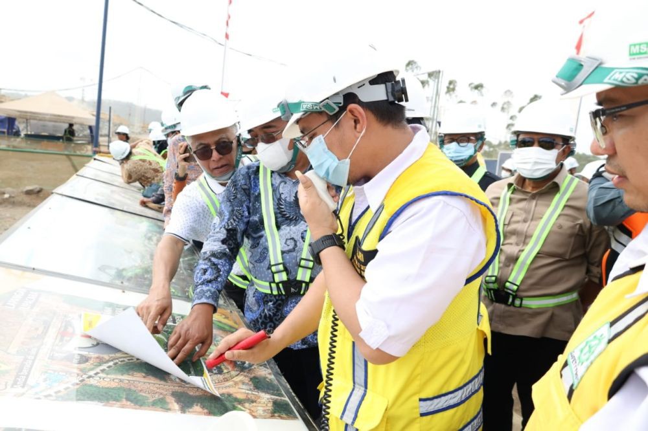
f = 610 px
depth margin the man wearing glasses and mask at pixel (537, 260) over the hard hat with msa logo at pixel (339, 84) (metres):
0.90
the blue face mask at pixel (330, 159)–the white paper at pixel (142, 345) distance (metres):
0.54
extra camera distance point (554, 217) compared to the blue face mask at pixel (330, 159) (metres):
0.85
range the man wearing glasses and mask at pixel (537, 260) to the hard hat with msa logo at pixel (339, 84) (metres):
1.19
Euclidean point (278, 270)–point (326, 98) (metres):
0.55
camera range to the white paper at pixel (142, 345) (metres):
1.24
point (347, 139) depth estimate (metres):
1.14
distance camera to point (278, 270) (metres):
1.53
